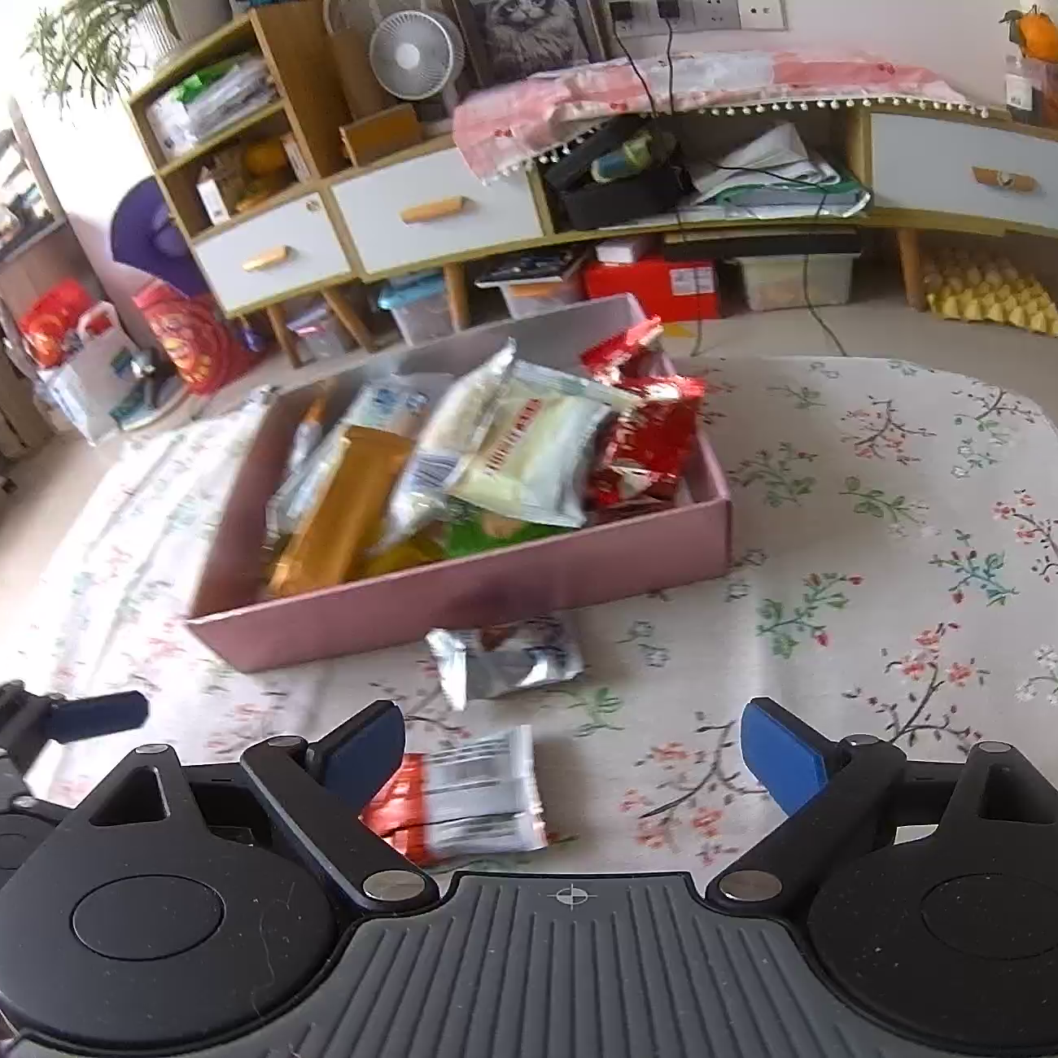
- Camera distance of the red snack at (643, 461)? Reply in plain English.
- The picture puts the red snack at (643, 461) at a depth of 247 mm.
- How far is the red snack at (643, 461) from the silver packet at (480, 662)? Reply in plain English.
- Straight-line distance, the red snack at (643, 461) to the silver packet at (480, 662): 105 mm.
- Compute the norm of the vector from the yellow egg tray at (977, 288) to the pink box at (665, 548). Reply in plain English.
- The actual distance between the yellow egg tray at (977, 288) and the pink box at (665, 548) is close to 1083 mm.
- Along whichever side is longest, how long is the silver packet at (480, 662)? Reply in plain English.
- Based on the photo, the length of the silver packet at (480, 662) is estimated at 57 mm.
